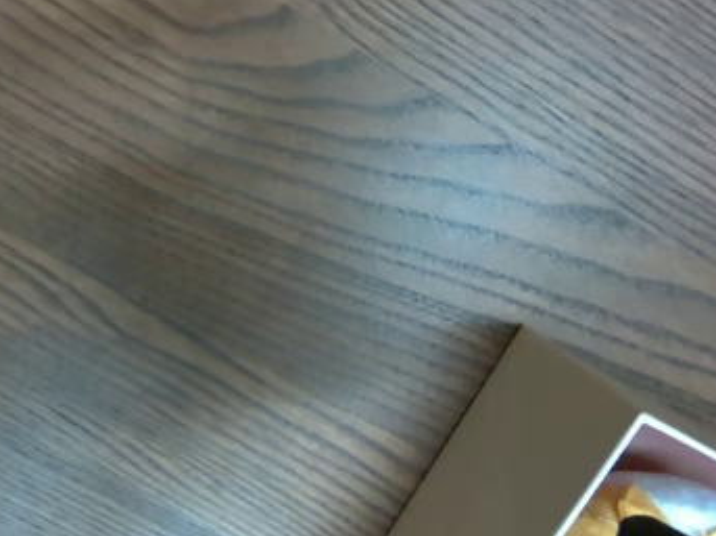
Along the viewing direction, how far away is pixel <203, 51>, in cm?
Roughly 24.0 centimeters from the viewpoint.
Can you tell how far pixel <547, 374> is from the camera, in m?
The depth is 0.229 meters.
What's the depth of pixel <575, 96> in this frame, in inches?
Close to 10.1 inches.
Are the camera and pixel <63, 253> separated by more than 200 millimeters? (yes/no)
yes
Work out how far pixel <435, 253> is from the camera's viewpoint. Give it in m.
Pixel <435, 253> sits about 0.261 meters away.
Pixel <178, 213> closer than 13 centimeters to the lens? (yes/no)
no
